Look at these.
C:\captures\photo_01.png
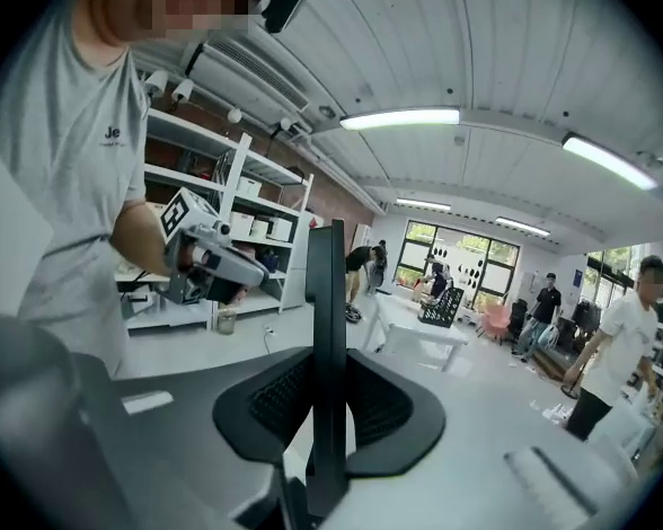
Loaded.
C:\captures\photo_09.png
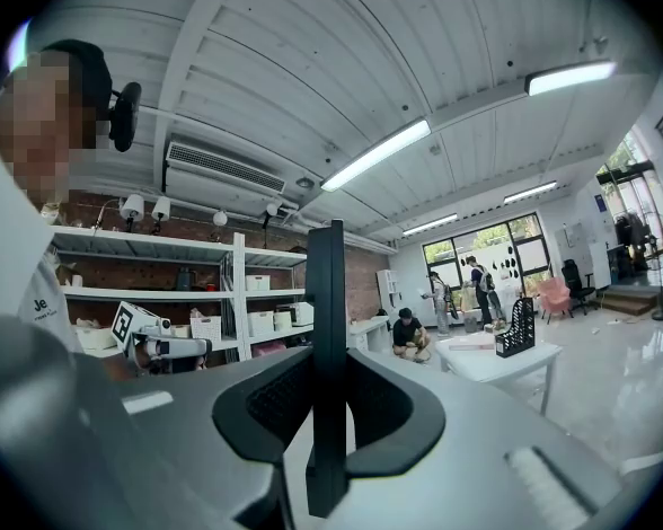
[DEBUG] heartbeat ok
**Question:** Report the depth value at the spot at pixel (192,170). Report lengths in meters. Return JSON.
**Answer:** {"estimate_m": 1.33}

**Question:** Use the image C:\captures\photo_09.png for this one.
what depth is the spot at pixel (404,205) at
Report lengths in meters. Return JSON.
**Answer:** {"estimate_m": 3.18}

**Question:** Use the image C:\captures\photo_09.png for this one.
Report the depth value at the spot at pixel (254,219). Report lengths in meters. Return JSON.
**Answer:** {"estimate_m": 2.22}

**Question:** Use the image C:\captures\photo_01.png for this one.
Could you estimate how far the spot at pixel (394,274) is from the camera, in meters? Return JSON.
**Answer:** {"estimate_m": 5.46}

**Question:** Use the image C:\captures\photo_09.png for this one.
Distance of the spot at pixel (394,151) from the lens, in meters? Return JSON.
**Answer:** {"estimate_m": 1.33}

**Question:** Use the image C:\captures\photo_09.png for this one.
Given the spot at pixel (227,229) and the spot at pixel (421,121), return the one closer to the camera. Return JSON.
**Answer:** {"estimate": "spot at pixel (421,121)"}

